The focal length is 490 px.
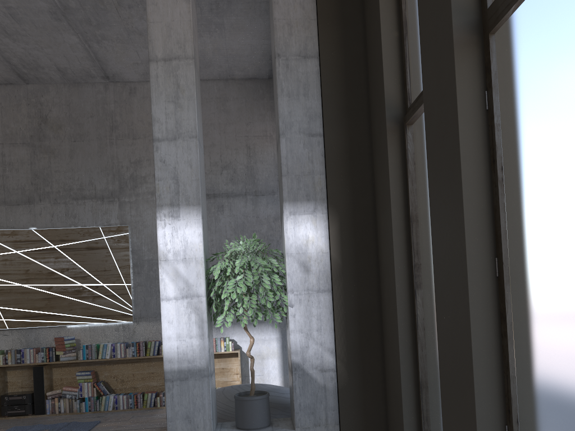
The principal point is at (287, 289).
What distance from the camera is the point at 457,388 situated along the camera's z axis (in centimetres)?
288

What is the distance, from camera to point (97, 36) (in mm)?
6448

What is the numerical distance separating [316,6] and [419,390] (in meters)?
3.59

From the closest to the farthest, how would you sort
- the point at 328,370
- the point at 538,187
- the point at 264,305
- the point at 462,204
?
the point at 538,187
the point at 462,204
the point at 328,370
the point at 264,305

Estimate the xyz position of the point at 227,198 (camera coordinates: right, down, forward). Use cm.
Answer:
(-96, -145, 787)

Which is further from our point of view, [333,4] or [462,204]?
[333,4]

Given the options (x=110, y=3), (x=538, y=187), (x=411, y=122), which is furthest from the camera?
(x=110, y=3)

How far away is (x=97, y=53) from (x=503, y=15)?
607 cm

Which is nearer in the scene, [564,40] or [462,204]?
[564,40]

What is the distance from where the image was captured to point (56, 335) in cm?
765

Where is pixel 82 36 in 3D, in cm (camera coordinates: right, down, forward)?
(-268, -331, 643)

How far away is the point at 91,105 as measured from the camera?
775 cm

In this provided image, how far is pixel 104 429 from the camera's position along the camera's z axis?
20.8 feet

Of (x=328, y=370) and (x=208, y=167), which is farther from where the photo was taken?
(x=208, y=167)

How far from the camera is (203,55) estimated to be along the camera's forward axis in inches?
279

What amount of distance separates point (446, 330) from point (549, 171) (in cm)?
113

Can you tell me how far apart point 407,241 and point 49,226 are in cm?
597

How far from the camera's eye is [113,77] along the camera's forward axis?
764 cm

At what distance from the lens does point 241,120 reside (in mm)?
7911

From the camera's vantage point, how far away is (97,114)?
306 inches

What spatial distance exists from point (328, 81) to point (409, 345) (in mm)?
2518

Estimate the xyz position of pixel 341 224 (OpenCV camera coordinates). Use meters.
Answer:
(0.50, -0.60, 4.53)

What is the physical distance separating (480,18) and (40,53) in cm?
632
